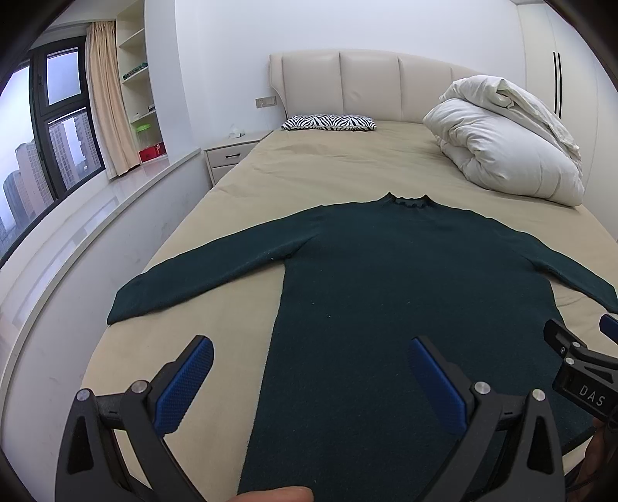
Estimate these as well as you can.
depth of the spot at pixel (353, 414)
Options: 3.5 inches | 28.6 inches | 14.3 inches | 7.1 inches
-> 7.1 inches
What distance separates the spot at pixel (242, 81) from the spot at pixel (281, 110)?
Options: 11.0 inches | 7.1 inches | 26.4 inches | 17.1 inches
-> 17.1 inches
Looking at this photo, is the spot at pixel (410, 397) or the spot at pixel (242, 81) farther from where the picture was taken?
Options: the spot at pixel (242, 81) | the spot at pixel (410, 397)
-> the spot at pixel (242, 81)
